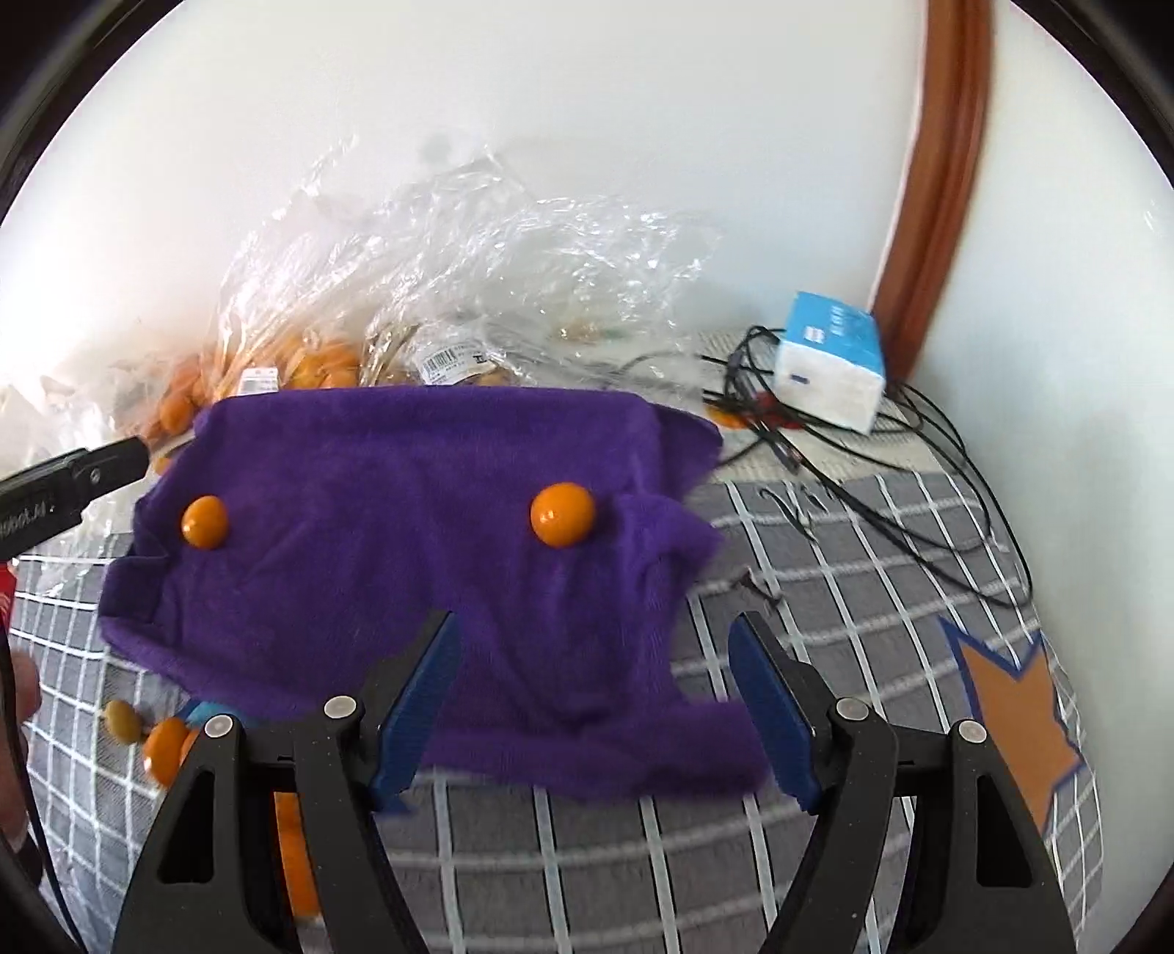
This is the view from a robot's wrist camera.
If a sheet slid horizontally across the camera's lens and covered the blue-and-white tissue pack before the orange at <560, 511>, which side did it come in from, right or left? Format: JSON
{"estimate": "right"}

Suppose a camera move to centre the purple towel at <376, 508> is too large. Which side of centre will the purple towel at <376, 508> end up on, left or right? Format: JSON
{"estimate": "right"}

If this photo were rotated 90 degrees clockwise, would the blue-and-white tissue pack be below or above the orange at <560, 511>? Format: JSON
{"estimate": "below"}

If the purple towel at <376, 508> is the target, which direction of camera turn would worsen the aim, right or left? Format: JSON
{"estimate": "right"}

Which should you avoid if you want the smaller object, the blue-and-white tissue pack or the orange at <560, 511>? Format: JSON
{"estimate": "the blue-and-white tissue pack"}

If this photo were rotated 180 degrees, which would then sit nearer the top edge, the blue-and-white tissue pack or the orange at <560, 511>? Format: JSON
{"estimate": "the orange"}

